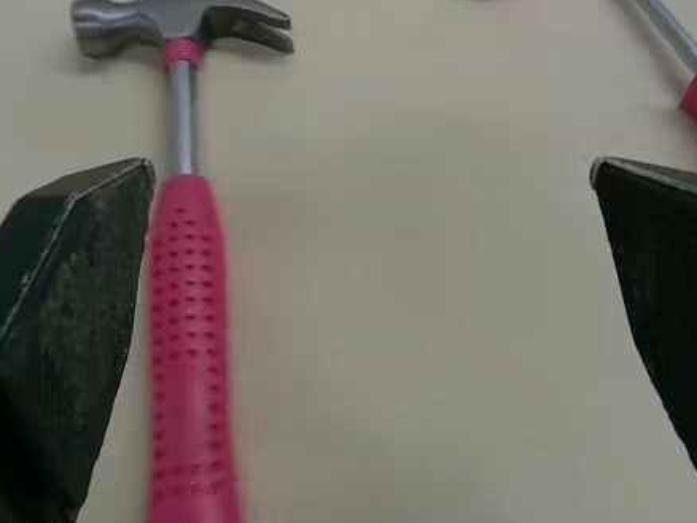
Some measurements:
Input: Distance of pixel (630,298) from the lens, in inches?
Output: Around 3.4 in.
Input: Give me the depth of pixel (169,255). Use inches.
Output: It's 6.8 in away.
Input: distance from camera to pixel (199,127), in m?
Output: Roughly 0.201 m from the viewpoint.
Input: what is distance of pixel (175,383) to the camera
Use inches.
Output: Roughly 6.2 in from the viewpoint.
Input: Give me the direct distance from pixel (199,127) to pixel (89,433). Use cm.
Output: I get 14.5 cm.
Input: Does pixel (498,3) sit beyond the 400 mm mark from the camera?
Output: No
